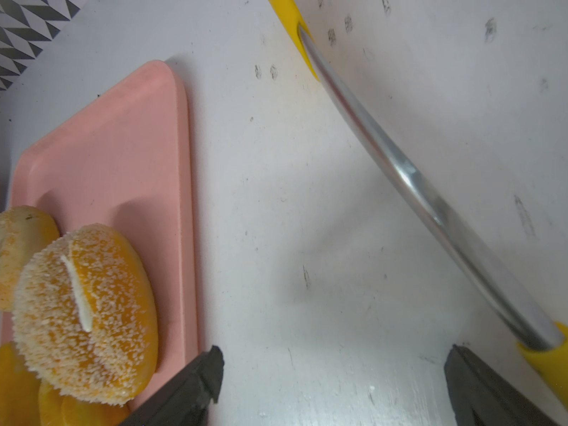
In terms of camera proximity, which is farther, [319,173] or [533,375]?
[319,173]

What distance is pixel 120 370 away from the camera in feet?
0.459

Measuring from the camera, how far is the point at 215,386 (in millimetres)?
100

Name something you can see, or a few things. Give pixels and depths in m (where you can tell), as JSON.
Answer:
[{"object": "sugared bun", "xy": [83, 313], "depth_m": 0.138}, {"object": "ring donut", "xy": [3, 254]}, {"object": "pink tray", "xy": [105, 147], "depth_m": 0.238}]

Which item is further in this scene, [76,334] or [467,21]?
[76,334]

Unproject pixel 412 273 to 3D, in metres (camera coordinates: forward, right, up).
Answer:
(0.098, 0.056, -0.025)

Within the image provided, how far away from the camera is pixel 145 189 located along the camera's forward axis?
0.200 m

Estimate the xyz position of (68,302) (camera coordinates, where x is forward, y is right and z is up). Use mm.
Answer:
(140, -113, -45)

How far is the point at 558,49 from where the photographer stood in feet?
0.268

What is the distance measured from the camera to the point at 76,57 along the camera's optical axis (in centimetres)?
30.5

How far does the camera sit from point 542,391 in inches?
2.80

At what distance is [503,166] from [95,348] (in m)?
0.210

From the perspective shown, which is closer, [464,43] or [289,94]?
[464,43]

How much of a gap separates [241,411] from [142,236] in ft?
0.438

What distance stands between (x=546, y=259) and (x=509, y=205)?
0.86 inches

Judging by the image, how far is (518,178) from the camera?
8.3 cm

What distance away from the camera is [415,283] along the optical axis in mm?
96

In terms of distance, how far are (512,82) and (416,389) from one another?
12.4 centimetres
